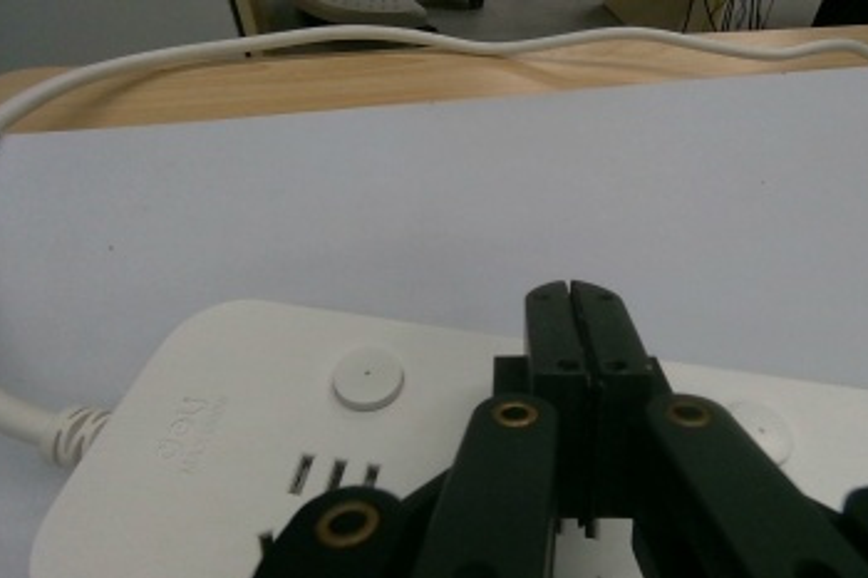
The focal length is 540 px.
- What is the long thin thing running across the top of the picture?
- A white cable
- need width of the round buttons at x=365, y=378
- approx. 0.014 m
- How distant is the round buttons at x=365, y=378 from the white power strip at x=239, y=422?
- approx. 0.025 m
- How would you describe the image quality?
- The image is a bit soft and grainy, with rather dim lighting.
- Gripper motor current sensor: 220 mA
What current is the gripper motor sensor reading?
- The gripper motor current reads 220 mA.
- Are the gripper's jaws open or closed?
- Closed
